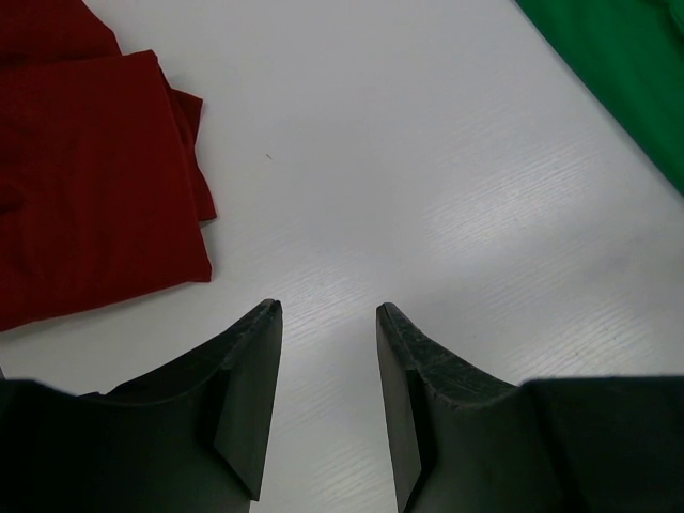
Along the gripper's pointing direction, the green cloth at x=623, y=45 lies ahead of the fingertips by 11.2 in.
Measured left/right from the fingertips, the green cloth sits 9.7 in right.
